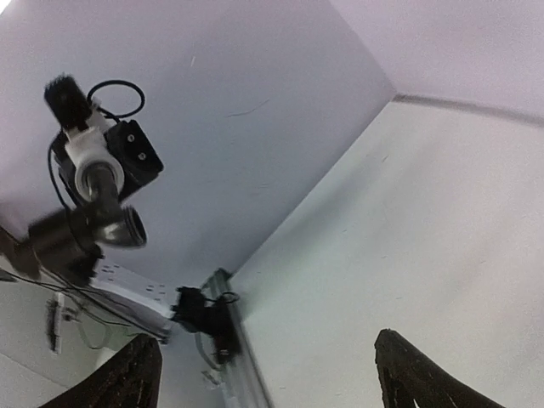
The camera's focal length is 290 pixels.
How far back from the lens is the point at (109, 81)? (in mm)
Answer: 575 millimetres
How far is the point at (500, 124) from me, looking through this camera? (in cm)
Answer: 43.7 centimetres
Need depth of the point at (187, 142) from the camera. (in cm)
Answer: 68.2 centimetres
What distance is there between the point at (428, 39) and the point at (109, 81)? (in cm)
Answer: 72.4 centimetres
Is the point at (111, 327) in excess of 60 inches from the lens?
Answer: no
